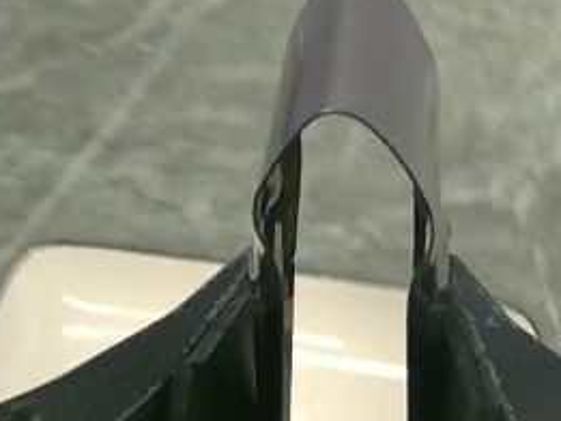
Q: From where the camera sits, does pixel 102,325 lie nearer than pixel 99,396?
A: No
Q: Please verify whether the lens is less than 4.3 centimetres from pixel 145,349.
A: No
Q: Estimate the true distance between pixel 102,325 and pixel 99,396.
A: Around 32.2 centimetres.
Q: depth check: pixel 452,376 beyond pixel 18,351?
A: No
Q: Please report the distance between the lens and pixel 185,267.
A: 40.2 centimetres from the camera.
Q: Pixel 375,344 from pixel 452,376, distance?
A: approx 28.9 centimetres
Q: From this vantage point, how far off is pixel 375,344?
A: I'd estimate 38.7 centimetres.
